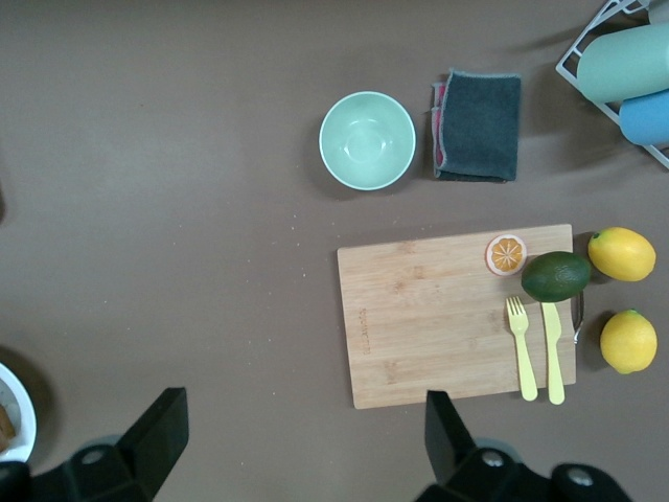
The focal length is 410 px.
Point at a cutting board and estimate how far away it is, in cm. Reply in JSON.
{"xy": [425, 321], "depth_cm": 57.1}
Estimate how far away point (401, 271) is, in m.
0.56
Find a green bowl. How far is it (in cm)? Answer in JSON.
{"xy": [368, 133], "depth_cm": 53.6}
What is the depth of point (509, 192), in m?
0.56
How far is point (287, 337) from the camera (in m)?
0.59
